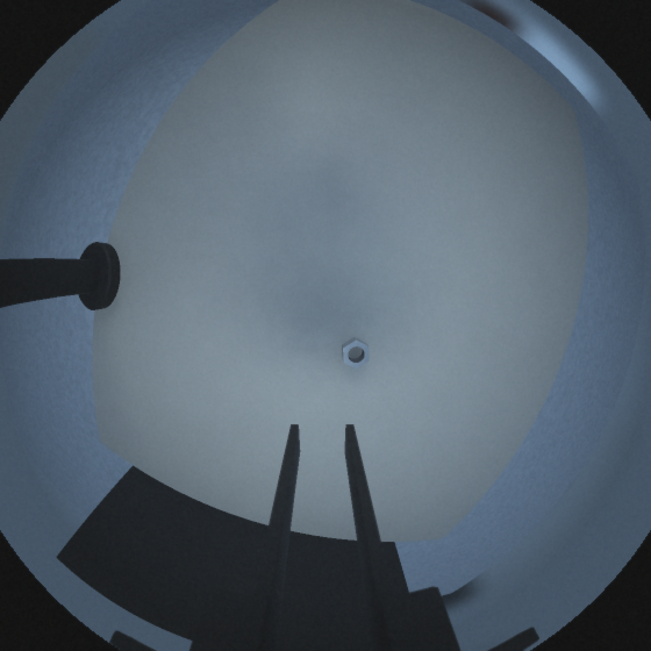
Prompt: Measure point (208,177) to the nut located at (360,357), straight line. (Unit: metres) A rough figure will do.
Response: The distance is about 0.26 meters.

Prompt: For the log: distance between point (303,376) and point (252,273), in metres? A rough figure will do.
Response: 0.12 meters or so.

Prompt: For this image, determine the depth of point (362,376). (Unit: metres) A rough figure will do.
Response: Somewhere near 0.25 meters.

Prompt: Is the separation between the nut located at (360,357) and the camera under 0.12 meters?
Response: no

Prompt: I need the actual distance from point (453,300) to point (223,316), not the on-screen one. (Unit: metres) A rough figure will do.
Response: Roughly 0.25 meters in a straight line.

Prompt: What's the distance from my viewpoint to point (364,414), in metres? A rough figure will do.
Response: The depth is 0.26 meters.

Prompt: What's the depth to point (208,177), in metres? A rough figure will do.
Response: Roughly 0.21 meters from the viewpoint.

